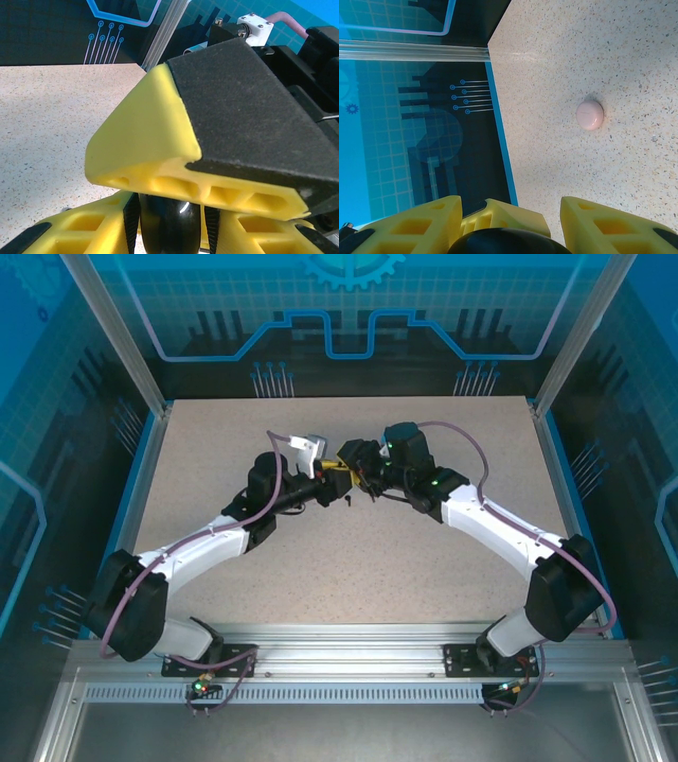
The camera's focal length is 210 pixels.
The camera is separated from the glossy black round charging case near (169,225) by 2.8 inches.
